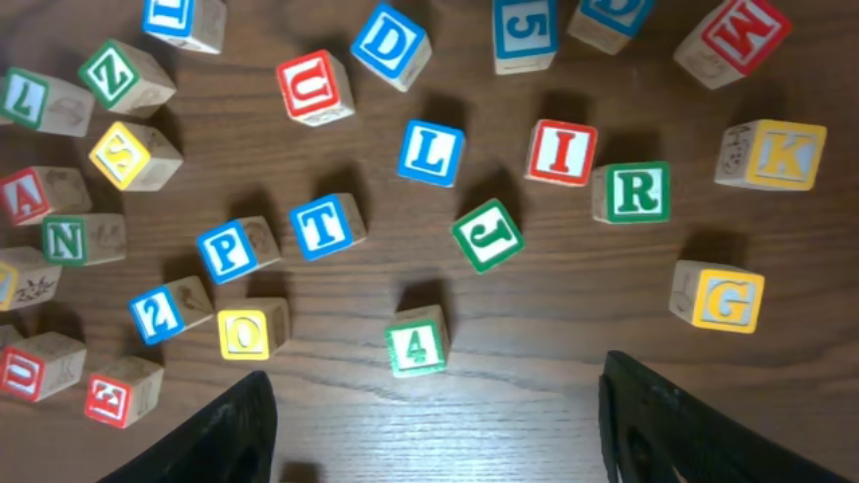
- Treating the image as a 2D array with row 0 at the bottom, is the red-bordered cube at column 561, row 140 in a higher-numbered row than the wooden letter block at column 717, row 290?
- yes
- Is the wooden letter block at column 717, row 290 less or more of a hazard to an arm working on the left side of the view than to one on the right?
- less
- If you push the wooden letter block at column 717, row 290 sideways from its right side, as seen from the camera, does it move away from the gripper or toward the gripper?
- toward the gripper
- Which side should I shove the yellow-faced cube at column 255, row 317 from, left or right, so it slides out of the frame across the more distant side edge?
- left
